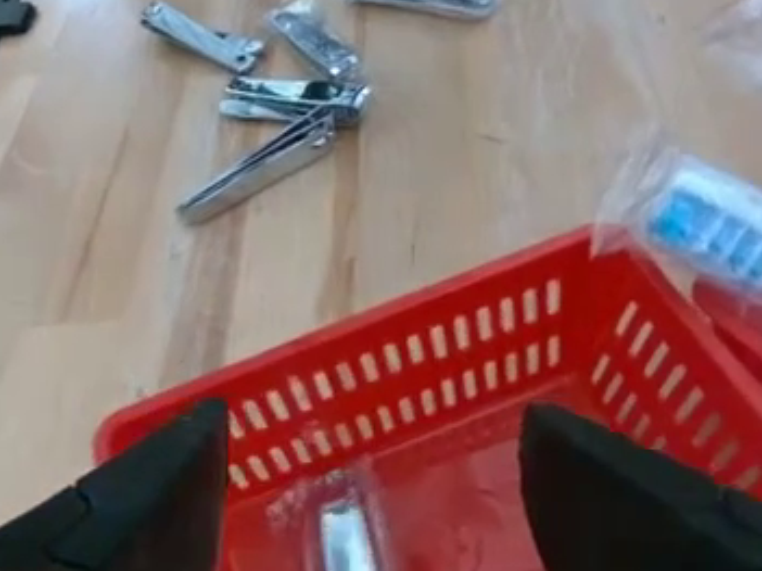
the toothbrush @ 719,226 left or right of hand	right
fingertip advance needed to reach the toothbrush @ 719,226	6.0 cm
